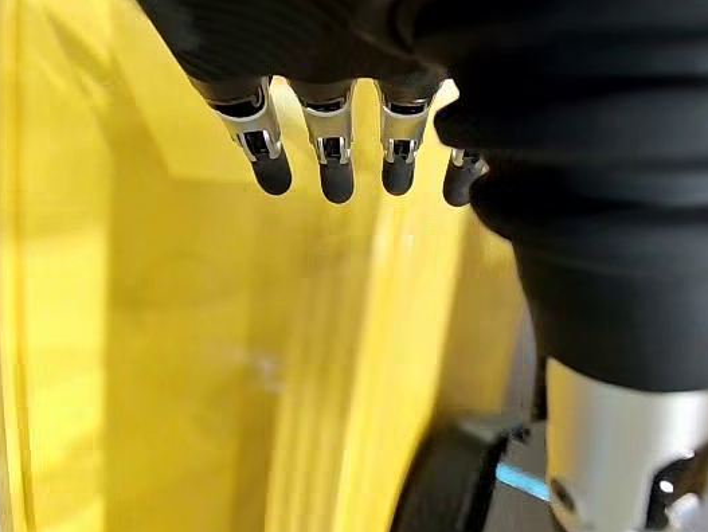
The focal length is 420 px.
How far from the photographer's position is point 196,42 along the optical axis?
0.277 feet

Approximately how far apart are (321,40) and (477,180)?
40 millimetres

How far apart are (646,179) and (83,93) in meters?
0.554

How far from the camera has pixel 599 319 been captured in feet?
0.189

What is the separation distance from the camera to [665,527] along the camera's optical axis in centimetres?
6.5

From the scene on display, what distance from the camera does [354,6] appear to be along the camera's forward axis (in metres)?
0.066

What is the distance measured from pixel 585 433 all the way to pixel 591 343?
0.055 ft

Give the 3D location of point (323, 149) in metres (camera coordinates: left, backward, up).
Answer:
(0.012, -0.167, 0.045)

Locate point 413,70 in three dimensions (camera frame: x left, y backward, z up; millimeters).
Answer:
(-14, -98, 45)

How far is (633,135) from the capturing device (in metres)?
0.046

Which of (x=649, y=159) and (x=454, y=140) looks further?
(x=454, y=140)

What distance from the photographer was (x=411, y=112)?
143 mm

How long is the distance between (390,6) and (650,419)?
2.72 inches

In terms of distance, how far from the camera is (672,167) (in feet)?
0.152

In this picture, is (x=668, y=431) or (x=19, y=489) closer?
(x=668, y=431)

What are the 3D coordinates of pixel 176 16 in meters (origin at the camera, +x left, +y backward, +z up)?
(0.032, -0.079, 0.045)

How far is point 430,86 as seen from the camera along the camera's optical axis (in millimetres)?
121

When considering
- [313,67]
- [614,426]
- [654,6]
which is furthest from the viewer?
[313,67]

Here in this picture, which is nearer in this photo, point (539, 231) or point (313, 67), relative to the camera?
point (539, 231)

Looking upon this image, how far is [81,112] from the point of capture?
464 mm

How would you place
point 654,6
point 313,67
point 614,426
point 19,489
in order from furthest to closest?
1. point 19,489
2. point 313,67
3. point 614,426
4. point 654,6

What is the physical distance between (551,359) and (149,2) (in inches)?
3.64

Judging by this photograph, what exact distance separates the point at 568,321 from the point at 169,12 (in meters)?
0.086
